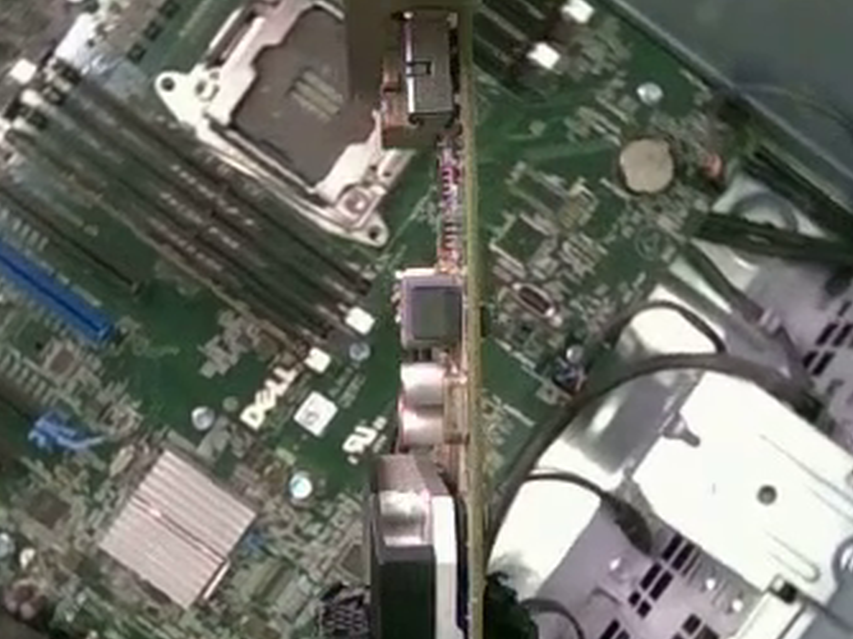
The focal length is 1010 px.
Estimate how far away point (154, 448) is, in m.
0.37
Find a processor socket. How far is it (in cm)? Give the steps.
Pixel: (264, 100)
Edge pixels: (218, 36), (402, 170)
Size in the image = sqrt((402 - 218)^2 + (170 - 36)^2) = 228 px
Actual size: about 8.3 cm
Depth = focal length * actual size / size in the image = 1010 * 8.3 / 228 = 36.8 cm
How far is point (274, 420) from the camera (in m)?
0.37
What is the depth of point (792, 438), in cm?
29.5
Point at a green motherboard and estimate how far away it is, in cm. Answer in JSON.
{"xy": [218, 223], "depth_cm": 36.9}
